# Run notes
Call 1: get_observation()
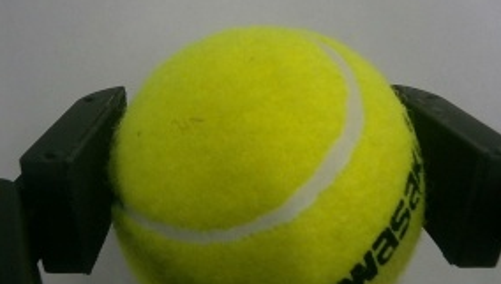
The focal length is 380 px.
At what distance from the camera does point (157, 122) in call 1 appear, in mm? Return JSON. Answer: {"estimate_mm": 76}
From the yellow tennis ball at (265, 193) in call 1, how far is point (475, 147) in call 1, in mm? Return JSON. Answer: {"estimate_mm": 42}
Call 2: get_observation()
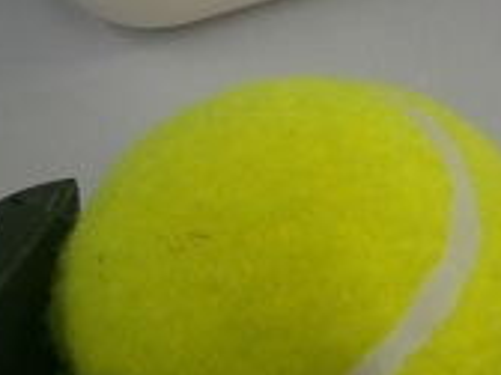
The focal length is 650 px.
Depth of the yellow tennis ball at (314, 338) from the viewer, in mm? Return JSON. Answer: {"estimate_mm": 66}
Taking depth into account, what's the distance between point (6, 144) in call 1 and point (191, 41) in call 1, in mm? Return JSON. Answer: {"estimate_mm": 70}
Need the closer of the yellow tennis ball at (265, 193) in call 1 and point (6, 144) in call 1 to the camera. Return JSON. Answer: {"estimate": "yellow tennis ball at (265, 193) in call 1"}
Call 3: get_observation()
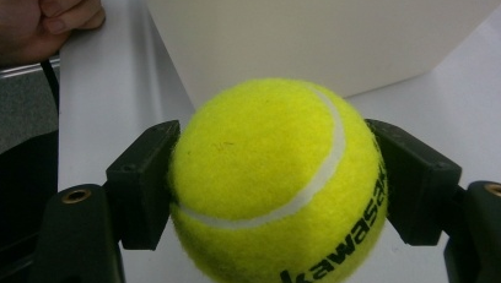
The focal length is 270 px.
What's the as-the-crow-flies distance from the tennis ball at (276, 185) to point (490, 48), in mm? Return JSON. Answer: {"estimate_mm": 340}
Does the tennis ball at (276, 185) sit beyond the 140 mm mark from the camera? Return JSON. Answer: {"estimate": false}
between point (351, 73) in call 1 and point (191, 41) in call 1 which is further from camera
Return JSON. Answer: {"estimate": "point (191, 41) in call 1"}
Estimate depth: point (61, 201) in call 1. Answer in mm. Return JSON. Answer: {"estimate_mm": 69}
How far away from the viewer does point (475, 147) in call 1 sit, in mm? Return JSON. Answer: {"estimate_mm": 75}
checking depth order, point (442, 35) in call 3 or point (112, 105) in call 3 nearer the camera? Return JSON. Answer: {"estimate": "point (442, 35) in call 3"}
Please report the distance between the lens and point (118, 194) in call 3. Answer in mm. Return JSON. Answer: {"estimate_mm": 71}
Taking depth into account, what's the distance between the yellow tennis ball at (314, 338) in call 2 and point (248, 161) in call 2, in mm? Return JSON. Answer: {"estimate_mm": 23}
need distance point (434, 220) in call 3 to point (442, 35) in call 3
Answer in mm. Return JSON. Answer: {"estimate_mm": 185}
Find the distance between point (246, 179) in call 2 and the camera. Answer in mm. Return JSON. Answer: {"estimate_mm": 77}
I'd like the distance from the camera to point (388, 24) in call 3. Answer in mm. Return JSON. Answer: {"estimate_mm": 166}
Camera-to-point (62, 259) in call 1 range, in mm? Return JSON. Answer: {"estimate_mm": 75}
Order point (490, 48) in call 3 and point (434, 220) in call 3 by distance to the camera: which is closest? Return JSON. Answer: {"estimate": "point (434, 220) in call 3"}
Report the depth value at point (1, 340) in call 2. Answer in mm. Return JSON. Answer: {"estimate_mm": 73}
